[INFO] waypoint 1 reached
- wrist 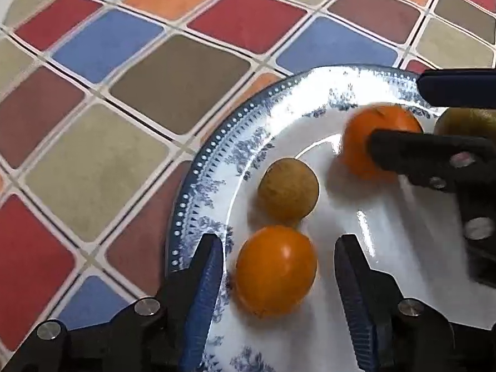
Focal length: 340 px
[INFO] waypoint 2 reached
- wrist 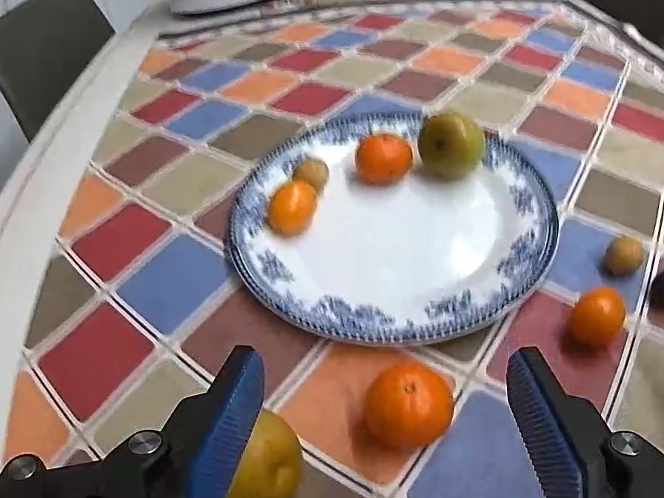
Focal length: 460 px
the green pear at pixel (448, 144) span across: 4.8 cm
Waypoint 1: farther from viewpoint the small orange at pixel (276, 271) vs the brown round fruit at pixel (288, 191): the brown round fruit
